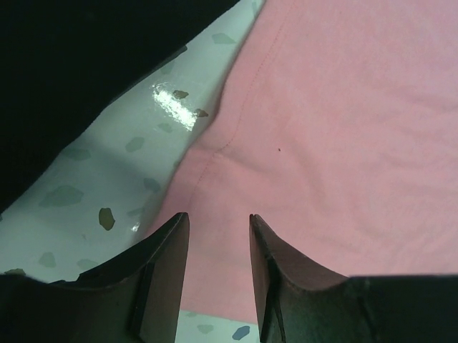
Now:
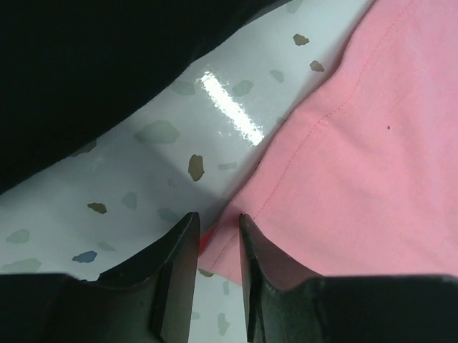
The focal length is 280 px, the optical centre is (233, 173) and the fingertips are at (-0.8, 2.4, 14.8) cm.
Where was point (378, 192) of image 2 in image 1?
[284, 204]
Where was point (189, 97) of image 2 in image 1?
[86, 161]
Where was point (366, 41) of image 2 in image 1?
[239, 85]
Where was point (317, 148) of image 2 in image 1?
[217, 178]
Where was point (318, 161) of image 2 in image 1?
[220, 189]
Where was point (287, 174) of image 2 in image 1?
[193, 206]
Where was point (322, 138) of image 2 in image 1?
[219, 169]
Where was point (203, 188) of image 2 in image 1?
[117, 234]
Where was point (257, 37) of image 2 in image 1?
[140, 98]
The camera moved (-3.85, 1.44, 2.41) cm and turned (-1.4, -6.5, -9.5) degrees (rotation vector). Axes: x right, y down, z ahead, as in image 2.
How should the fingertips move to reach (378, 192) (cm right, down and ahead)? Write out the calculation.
Match in image 1: (284, 204)
Lens distortion: small
Corrected for the turn = (284, 204) rotated by (1.4, 6.5, 9.5) degrees = (312, 209)
Disparity in x = 312 - 378 = -66 px
Pixels from centre = 312 - 233 = 79 px
Depth = (focal length * move right - pixels from centre * move ahead) / disparity = (280 * (-3.85) - 79 * 2.41) / (-66) = (-1078 - 190.39) / (-66) = -1268.39 / (-66) = 19.2 cm
Right of the camera: about 10.1 cm
Down from the camera: about 1.3 cm
Offset = (right, down, depth) - fingertips = (10.1, 1.3, 19.2) - (-0.8, 2.4, 14.8) = (10.9, -1.1, 4.4) cm
Between the fingers? no
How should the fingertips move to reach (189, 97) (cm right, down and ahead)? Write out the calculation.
Match in image 1: (86, 161)
Lens distortion: small
Corrected for the turn = (86, 161) rotated by (1.4, 6.5, 9.5) degrees = (128, 135)
Disparity in x = 128 - 189 = -61 px
Pixels from centre = 128 - 233 = -105 px
Depth = (focal length * move right - pixels from centre * move ahead) / disparity = (280 * (-3.85) - (-105) * 2.41) / (-61) = (-1078 - (-253.05)) / (-61) = -824.95 / (-61) = 13.5 cm
Right of the camera = (x - centre x) * depth / focal length = (189 - 233) * 13.5 / 280 = -2.1 cm
Down from the camera = (y - centre y) * depth / focal length = (97 - 173) * 13.5 / 280 = -3.7 cm
Offset = (right, down, depth) - fingertips = (-2.1, -3.7, 13.5) - (-0.8, 2.4, 14.8) = (-1.3, -6.1, -1.3) cm
Between the fingers? no
